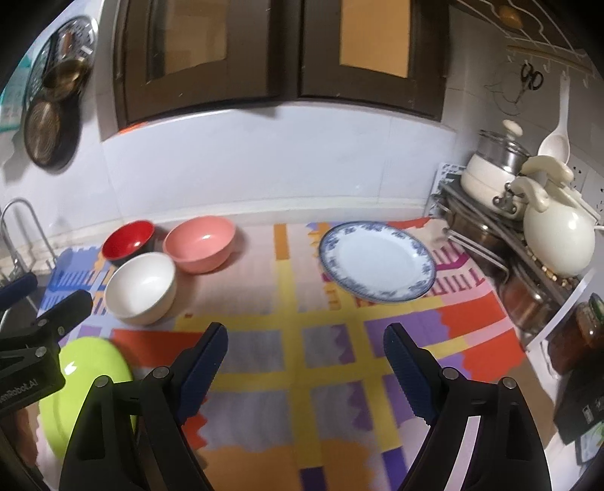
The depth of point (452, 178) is 16.8 inches.
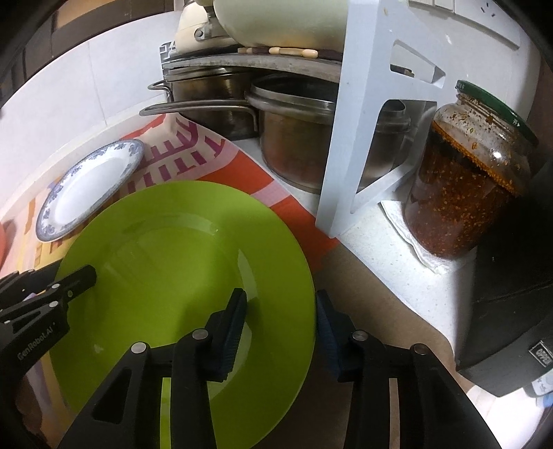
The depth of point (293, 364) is 3.6 inches.
